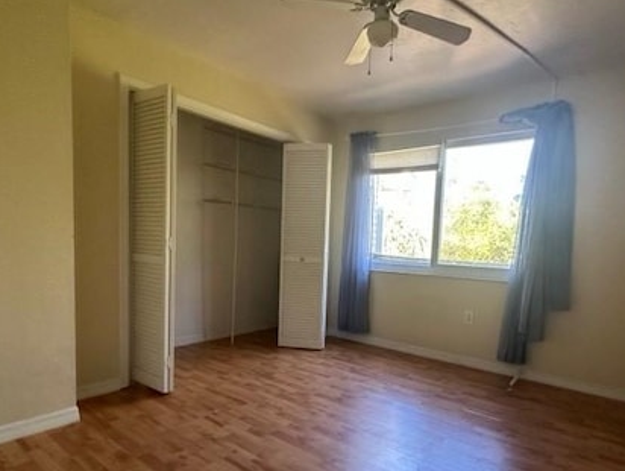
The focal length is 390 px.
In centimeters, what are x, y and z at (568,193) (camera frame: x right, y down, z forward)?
(201, -32, 295)

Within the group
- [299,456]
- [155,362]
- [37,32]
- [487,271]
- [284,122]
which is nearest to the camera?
[299,456]

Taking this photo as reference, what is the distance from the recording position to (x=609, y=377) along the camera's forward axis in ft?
8.87

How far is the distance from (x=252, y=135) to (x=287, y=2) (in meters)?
2.27

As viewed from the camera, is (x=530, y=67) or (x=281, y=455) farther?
(x=530, y=67)

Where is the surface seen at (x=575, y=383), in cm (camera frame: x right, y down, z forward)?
(211, 119, 285)

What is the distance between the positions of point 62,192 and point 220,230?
7.03 feet

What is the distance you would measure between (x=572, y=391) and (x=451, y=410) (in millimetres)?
1183

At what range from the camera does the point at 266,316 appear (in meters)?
4.91

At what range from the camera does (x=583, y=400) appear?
8.69ft

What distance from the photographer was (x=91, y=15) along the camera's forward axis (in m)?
2.83

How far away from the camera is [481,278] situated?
3.44 meters

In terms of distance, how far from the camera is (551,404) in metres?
2.58

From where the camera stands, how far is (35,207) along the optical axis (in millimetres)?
2240

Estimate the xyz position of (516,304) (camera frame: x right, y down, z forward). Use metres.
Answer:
(1.71, 0.58, 3.09)

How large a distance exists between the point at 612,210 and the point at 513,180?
2.64 ft

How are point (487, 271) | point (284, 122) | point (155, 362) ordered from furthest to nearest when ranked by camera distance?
point (284, 122) > point (487, 271) > point (155, 362)

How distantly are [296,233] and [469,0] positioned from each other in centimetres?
245

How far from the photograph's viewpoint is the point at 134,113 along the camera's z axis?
3.00 metres

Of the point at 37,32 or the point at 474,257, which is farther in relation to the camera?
the point at 474,257

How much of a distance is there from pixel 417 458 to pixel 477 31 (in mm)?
2582

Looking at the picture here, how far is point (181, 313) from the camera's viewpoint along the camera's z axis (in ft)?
13.4

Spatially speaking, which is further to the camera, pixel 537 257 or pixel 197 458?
pixel 537 257
